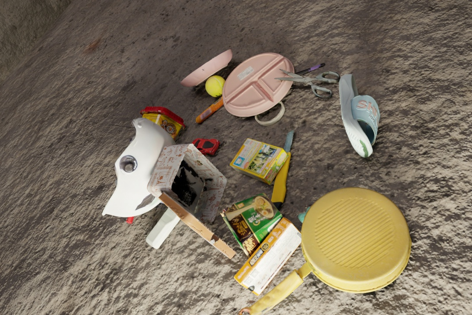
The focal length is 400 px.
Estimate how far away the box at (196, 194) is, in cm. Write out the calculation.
Edge pixels: (150, 177), (235, 253)
Real span ≈ 26.0 cm
Apparent span = √((235 − 150)² + (253 − 177)²) = 114 px
Distance = focal length × real span ÷ apparent span = 400 × 26.0 ÷ 114 = 91.2 cm
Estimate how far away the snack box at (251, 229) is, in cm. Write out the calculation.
Edge pixels: (223, 209), (253, 251)
Real span ≈ 10.7 cm
Apparent span = √((253 − 223)² + (251 − 209)²) = 52 px
Distance = focal length × real span ÷ apparent span = 400 × 10.7 ÷ 52 = 82.3 cm
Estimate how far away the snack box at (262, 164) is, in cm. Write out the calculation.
Edge pixels: (239, 150), (280, 168)
Real span ≈ 11.2 cm
Apparent span = √((280 − 239)² + (168 − 150)²) = 45 px
Distance = focal length × real span ÷ apparent span = 400 × 11.2 ÷ 45 = 99.6 cm
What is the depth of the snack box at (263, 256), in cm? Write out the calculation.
Edge pixels: (294, 225), (243, 287)
Real span ≈ 15.9 cm
Apparent span = √((294 − 243)² + (287 − 225)²) = 80 px
Distance = focal length × real span ÷ apparent span = 400 × 15.9 ÷ 80 = 79.5 cm
